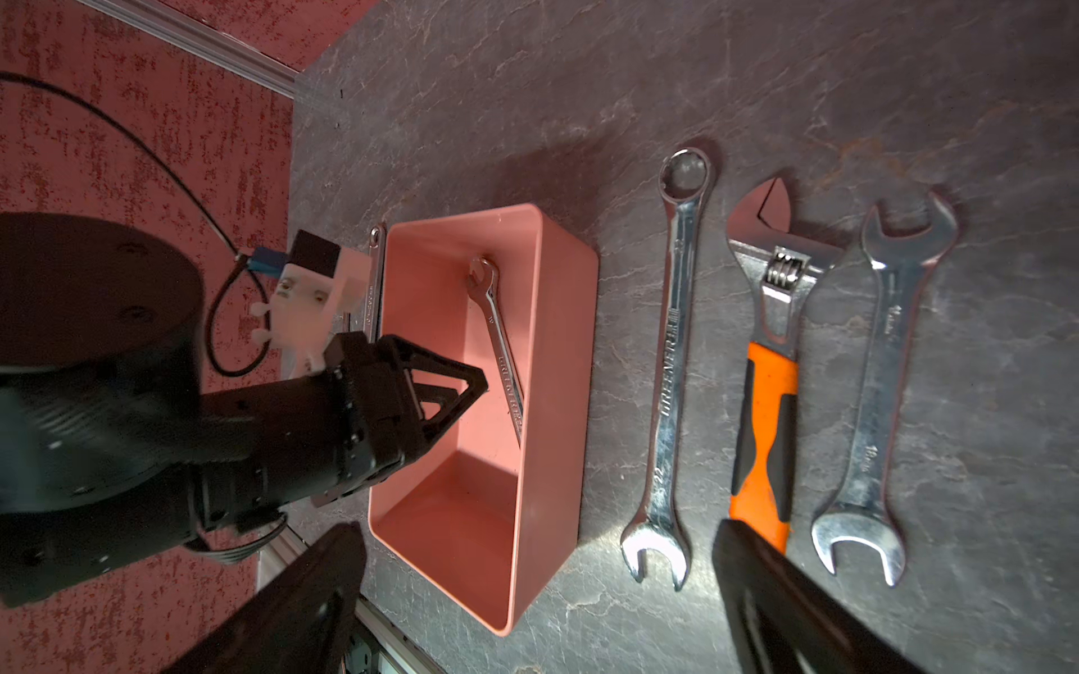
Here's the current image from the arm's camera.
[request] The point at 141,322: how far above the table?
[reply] About 238 millimetres.
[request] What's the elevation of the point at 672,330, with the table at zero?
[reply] About 0 millimetres.
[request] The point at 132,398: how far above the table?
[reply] About 238 millimetres.
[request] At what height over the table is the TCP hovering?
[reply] About 176 millimetres.
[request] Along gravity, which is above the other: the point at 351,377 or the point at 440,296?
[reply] The point at 351,377.
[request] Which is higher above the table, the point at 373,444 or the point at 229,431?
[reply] The point at 229,431.
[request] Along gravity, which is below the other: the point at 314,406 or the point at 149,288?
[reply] The point at 314,406.
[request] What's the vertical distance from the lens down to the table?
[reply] About 253 millimetres.
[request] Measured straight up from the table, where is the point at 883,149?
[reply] About 0 millimetres.
